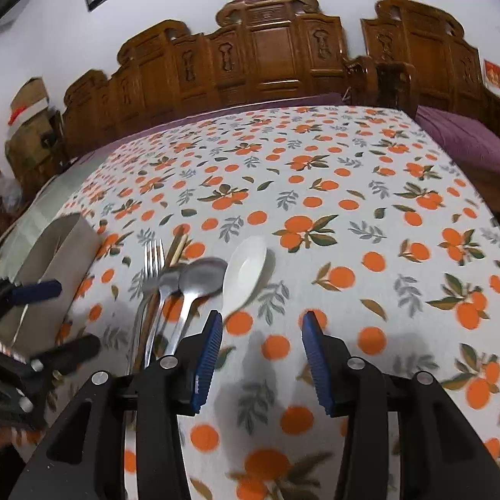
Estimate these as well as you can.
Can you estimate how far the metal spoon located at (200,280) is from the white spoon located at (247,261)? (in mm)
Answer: ~43 mm.
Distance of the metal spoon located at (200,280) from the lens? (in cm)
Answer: ~19.6 cm.
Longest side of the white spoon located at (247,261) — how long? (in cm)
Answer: ~7.7 cm.
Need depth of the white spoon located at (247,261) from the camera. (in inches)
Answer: ~7.7 in.
